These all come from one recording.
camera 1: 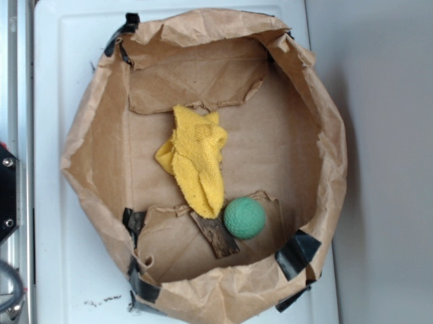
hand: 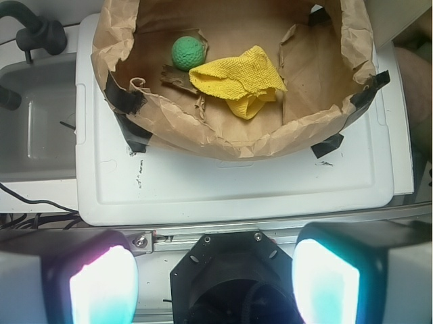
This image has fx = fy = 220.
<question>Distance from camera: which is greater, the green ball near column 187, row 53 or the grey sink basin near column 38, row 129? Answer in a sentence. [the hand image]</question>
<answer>The grey sink basin is farther.</answer>
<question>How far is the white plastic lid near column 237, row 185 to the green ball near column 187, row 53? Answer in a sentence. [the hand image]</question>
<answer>My estimate is 16.7 cm.</answer>
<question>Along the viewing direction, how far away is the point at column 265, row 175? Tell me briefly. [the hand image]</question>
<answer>Around 27.5 cm.</answer>
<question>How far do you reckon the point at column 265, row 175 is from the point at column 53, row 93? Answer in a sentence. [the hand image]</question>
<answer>The distance is about 37.3 cm.</answer>
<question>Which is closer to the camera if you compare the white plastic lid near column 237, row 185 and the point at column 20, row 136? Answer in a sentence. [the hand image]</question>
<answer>I'd say the white plastic lid near column 237, row 185.</answer>
